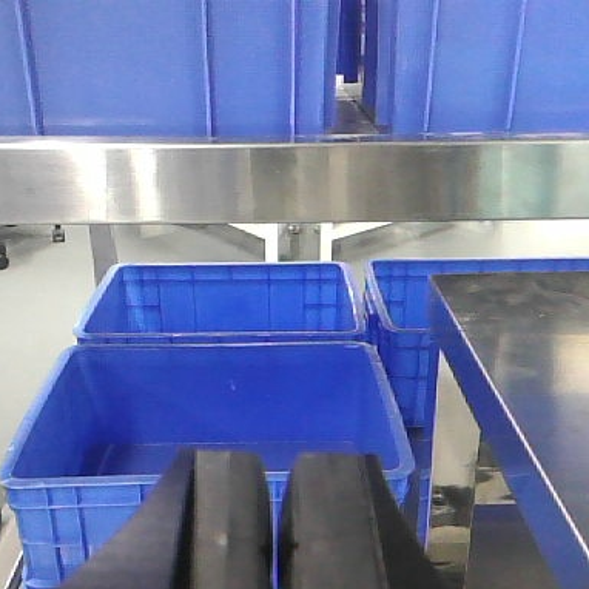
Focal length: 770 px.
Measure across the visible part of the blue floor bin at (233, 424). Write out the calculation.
Physical span ~ 43.7 cm
Endpoints: (6, 487), (386, 382)
Span in the image = sqrt((386 - 6)**2 + (487 - 382)**2) = 394 px
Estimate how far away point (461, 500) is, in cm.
64.9
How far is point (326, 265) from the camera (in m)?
1.314
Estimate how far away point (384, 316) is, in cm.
109.2
